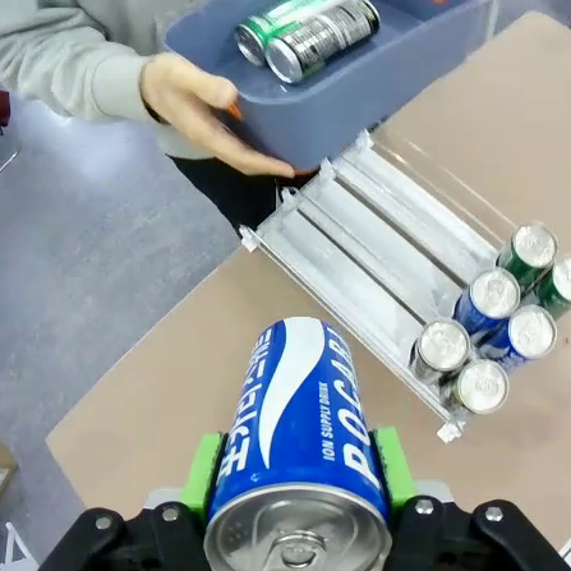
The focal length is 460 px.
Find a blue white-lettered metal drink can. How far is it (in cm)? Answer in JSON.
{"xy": [296, 533], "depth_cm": 10.4}
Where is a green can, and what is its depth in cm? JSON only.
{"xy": [526, 256], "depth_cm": 43.1}
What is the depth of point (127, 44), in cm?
47.8
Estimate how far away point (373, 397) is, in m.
0.554
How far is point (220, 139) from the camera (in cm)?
36.3
